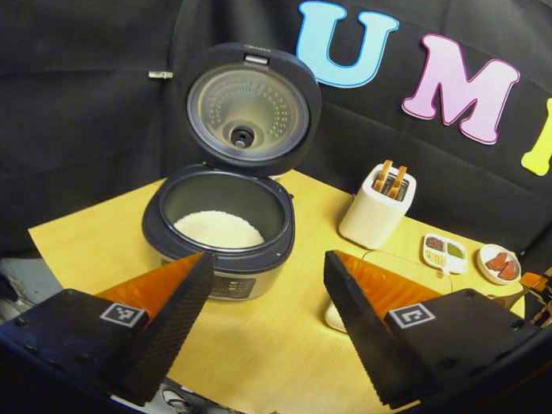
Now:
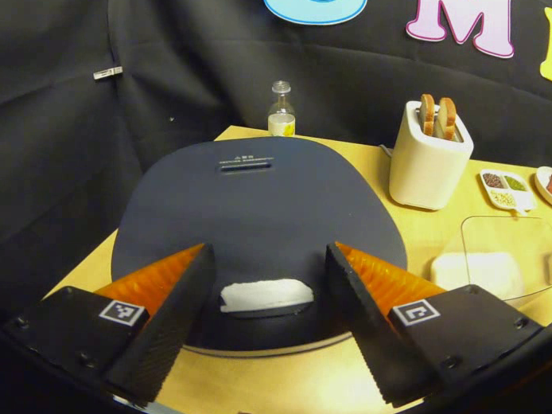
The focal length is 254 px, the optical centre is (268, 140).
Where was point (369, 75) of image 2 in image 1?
[360, 134]
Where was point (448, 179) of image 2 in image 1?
[383, 228]
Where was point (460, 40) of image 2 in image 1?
[447, 121]
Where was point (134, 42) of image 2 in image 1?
[188, 56]
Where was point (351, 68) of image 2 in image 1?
[348, 125]
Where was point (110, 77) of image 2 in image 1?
[161, 79]
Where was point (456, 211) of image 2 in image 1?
[388, 256]
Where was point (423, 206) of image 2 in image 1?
[361, 244]
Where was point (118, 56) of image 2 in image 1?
[172, 64]
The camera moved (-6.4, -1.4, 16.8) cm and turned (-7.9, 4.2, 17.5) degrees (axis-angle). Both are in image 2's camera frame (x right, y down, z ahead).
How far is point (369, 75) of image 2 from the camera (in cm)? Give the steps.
In image 1: (360, 134)
Lens distortion: too large to triangulate
Estimated depth ≈ 60.6 cm
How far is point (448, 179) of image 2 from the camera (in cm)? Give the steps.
In image 1: (383, 228)
Lens distortion: too large to triangulate
Estimated depth ≈ 36.2 cm
